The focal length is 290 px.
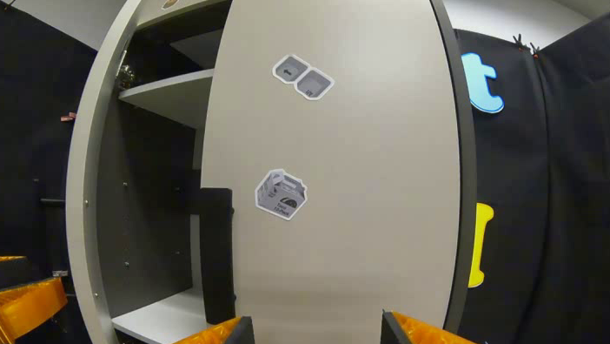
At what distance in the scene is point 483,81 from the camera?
0.787 metres

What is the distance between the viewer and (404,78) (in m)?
0.238

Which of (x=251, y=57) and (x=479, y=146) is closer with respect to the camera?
(x=251, y=57)

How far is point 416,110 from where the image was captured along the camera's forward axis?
233 millimetres

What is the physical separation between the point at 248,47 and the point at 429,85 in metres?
0.189

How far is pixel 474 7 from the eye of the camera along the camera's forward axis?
877mm

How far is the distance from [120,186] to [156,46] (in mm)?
326

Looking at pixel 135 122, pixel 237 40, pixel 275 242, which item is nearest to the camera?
pixel 275 242

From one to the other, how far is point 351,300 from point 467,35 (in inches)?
44.63

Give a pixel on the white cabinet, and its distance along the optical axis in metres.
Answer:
[188,4], 0.359 metres

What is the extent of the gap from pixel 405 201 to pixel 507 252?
786mm

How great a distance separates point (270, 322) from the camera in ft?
0.747

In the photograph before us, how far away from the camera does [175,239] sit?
0.554 metres

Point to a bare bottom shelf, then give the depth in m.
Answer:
(158, 319), 0.389 m

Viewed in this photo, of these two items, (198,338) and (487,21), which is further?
(487,21)

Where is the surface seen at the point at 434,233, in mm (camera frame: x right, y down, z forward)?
(113, 59, 218)

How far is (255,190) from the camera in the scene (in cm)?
24.5

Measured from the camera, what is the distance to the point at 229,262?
206 mm

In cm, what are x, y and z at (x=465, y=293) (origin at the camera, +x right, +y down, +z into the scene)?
(15.1, 12.6, 20.6)
